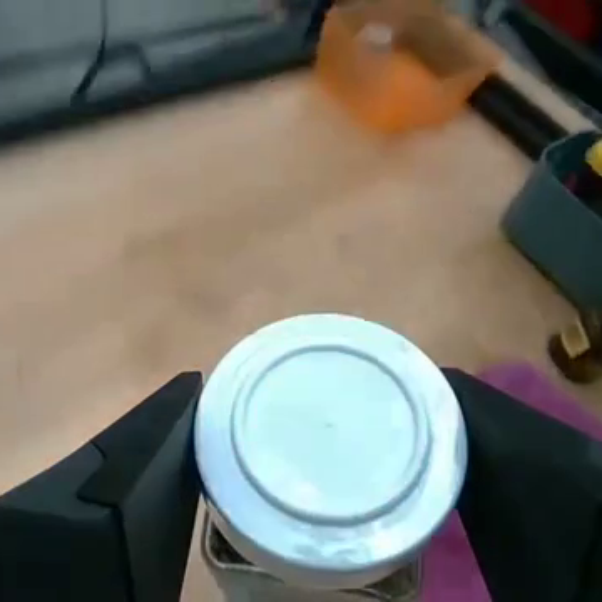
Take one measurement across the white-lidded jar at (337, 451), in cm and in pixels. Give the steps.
Physical span ≈ 4.2 cm
Edge pixels: (196, 451), (465, 451)
Apparent span = 465 - 196 = 269 px
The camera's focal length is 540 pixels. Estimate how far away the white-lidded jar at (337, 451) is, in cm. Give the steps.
Distance from the camera = focal length * physical span / apparent span = 540 * 4.2 / 269 = 8.4 cm
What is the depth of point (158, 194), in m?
0.42
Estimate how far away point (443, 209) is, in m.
0.53
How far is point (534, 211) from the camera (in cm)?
48.5
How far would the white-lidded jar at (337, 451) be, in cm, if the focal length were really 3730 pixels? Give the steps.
Distance from the camera = focal length * physical span / apparent span = 3730 * 4.2 / 269 = 58.2 cm
